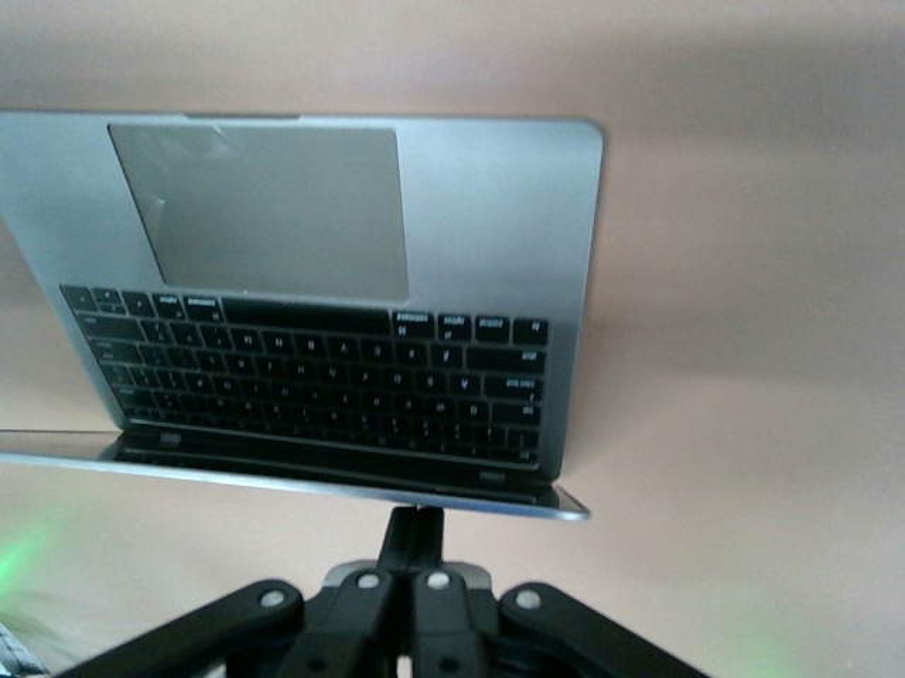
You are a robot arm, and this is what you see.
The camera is twenty-three centimetres above the table.
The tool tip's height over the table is fourteen centimetres.
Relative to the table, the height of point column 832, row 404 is zero centimetres.
